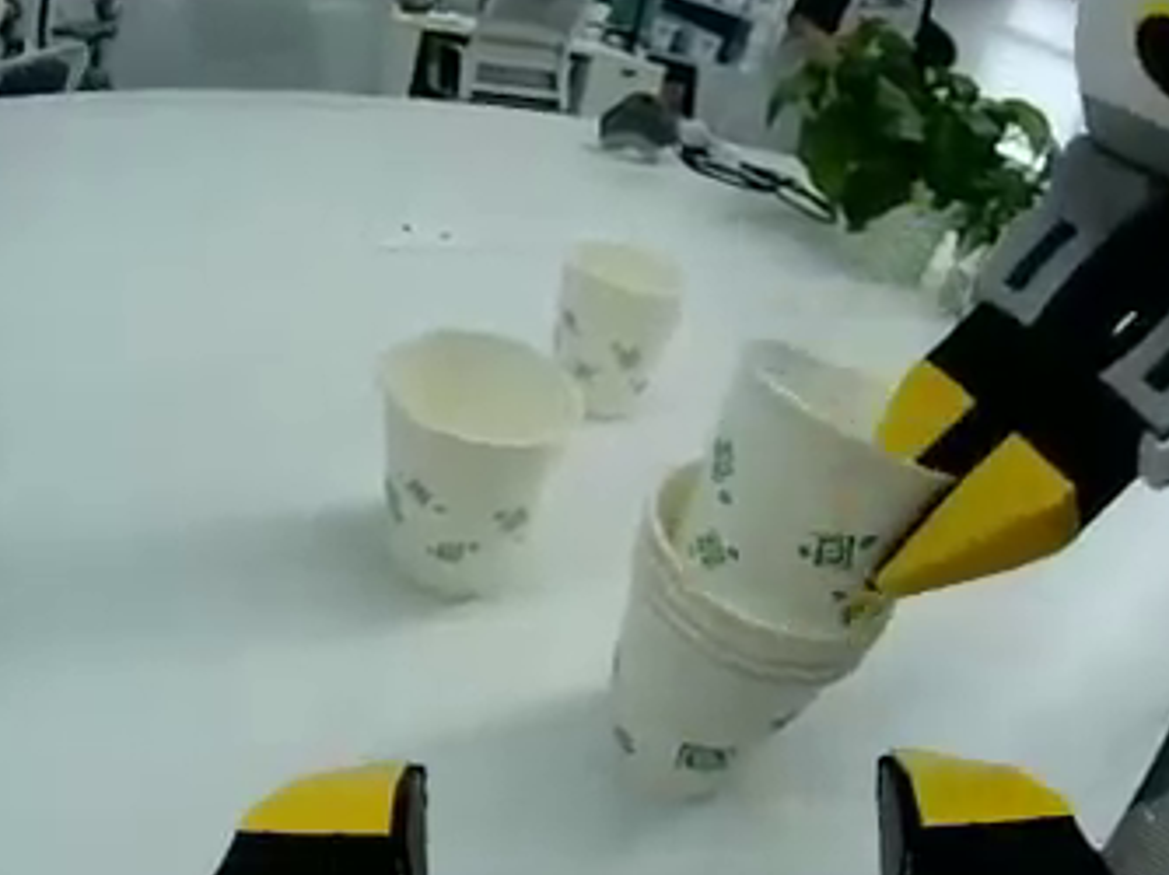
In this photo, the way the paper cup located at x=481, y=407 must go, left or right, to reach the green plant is right.
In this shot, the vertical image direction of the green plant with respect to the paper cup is up.
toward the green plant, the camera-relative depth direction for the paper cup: farther
